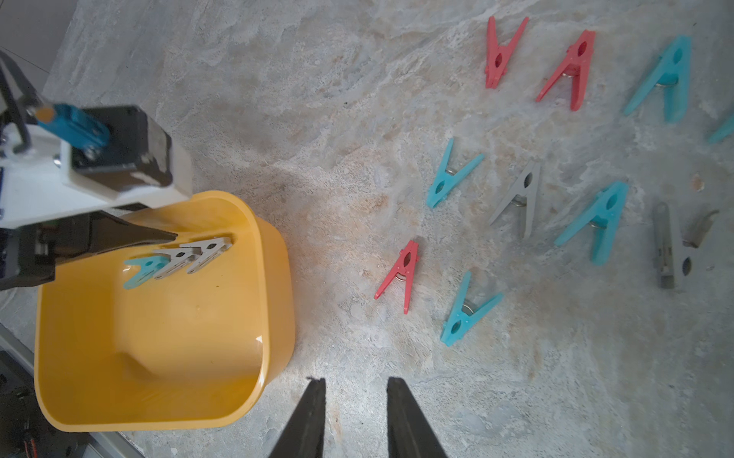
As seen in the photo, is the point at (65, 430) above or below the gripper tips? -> In the photo, the point at (65, 430) is below the gripper tips.
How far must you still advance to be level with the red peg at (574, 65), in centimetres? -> The red peg at (574, 65): 17.0cm.
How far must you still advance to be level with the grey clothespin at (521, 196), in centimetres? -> The grey clothespin at (521, 196): 12.9cm.
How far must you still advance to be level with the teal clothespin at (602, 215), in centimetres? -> The teal clothespin at (602, 215): 10.7cm.
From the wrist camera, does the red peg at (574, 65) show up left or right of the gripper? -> My answer: right.
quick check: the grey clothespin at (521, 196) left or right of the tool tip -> I'm going with right.
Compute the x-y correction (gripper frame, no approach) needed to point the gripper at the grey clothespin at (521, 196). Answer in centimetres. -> The in-plane displacement from the gripper axis to the grey clothespin at (521, 196) amounts to 12.4cm to the right and 2.8cm up.
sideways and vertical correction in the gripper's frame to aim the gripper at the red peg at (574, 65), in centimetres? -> To line the gripper up with the red peg at (574, 65) in its own frame, it should move 16.4cm to the right and 11.2cm up.
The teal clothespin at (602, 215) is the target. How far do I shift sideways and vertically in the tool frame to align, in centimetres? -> It's 17.1cm to the right and 2.3cm up in the gripper's frame.
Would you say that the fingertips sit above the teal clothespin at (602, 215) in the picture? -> No.
